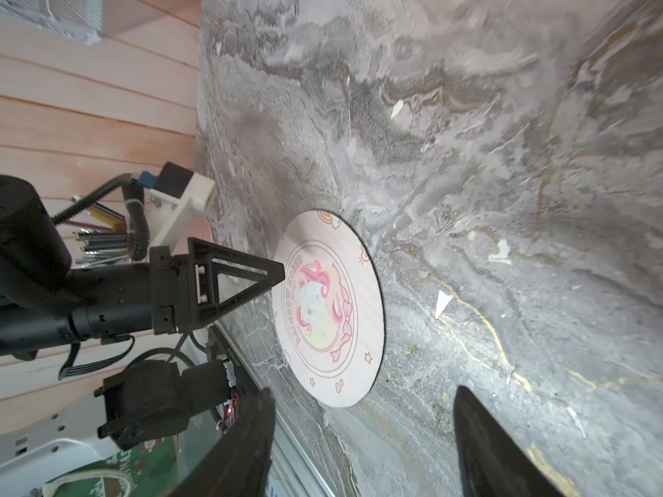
### Along the approach vector, what's the offset from the TCP to the coaster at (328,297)? Measure in inches.
6.3 inches.

### Is the coaster sitting left or right of the fingertips?
Left.

